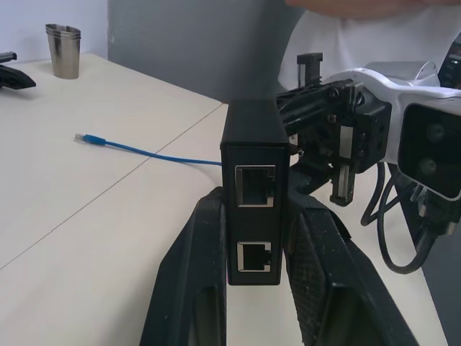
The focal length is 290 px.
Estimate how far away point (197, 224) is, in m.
0.07
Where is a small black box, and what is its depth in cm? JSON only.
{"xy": [255, 144], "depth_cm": 7.9}
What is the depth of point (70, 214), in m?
0.29
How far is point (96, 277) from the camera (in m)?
0.24
